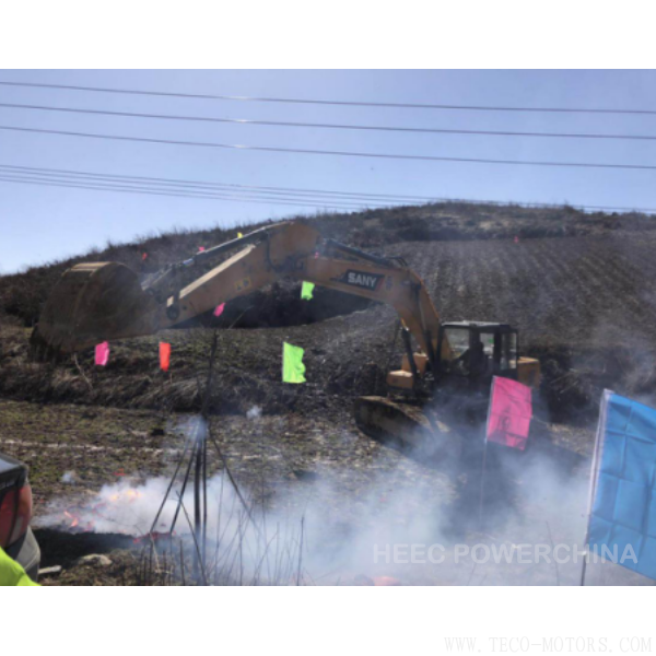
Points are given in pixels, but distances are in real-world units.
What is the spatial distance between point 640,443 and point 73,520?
5322mm

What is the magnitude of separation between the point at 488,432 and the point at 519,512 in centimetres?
143

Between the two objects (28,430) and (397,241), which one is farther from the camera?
(397,241)

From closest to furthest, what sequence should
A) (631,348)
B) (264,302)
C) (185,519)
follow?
1. (185,519)
2. (631,348)
3. (264,302)

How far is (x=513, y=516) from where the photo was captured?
21.9ft

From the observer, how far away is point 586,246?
25.1 metres

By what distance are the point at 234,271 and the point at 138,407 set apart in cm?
666

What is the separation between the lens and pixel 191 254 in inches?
1009

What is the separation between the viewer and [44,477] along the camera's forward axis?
7133 millimetres

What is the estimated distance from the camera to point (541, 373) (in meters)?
13.4

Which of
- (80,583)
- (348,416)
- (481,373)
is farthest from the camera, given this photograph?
(348,416)

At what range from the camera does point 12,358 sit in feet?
48.5

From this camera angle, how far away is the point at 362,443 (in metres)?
9.68

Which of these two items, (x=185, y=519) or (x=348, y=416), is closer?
(x=185, y=519)

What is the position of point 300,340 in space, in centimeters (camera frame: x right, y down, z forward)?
(-79, 36, 1540)

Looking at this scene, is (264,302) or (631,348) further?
(264,302)

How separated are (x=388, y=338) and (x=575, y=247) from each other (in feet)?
47.1

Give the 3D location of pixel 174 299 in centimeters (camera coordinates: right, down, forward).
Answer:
(-179, -34, 632)

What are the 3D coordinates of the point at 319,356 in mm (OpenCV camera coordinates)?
(-210, 744, 13938)

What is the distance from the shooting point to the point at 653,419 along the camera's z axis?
3.60 meters

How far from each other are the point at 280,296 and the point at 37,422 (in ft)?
36.1

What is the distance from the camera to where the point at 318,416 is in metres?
11.5

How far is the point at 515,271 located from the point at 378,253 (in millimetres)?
5974
